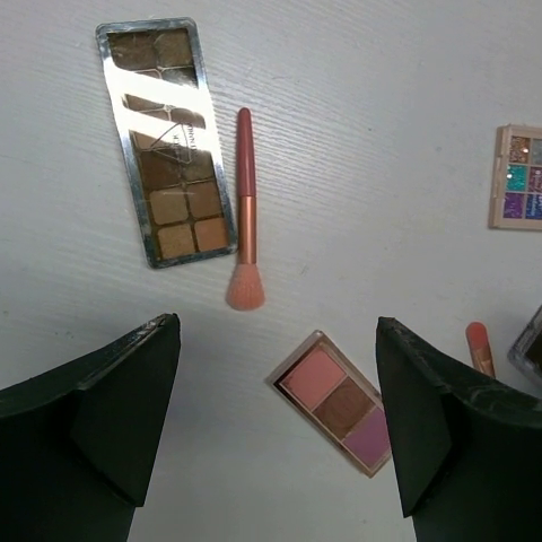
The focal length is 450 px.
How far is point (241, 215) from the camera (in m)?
0.260
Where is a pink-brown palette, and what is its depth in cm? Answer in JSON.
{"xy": [340, 401], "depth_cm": 29.5}
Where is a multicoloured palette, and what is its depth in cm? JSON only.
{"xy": [539, 177], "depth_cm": 31.4}
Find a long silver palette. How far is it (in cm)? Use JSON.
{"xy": [166, 142], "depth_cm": 24.6}
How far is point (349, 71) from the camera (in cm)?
27.3
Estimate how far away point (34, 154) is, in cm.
23.4
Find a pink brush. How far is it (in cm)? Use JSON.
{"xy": [244, 210], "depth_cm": 25.9}
